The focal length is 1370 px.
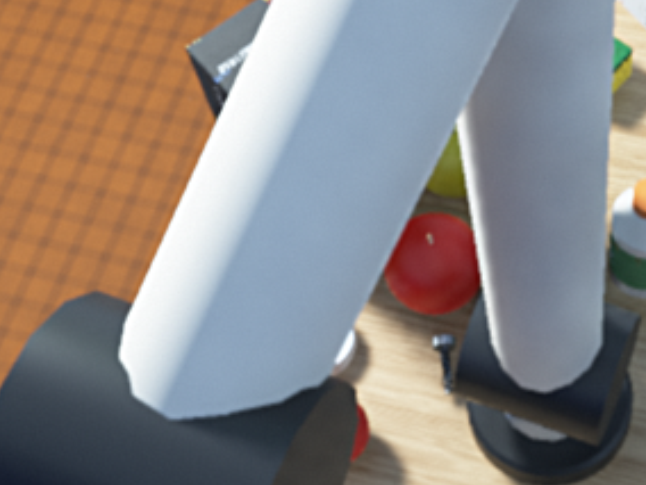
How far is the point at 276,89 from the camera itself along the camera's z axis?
1.505ft

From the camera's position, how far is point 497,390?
3.101 feet

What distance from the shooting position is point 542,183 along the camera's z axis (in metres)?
0.649

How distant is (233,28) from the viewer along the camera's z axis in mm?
1006

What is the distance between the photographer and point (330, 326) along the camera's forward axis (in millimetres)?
487
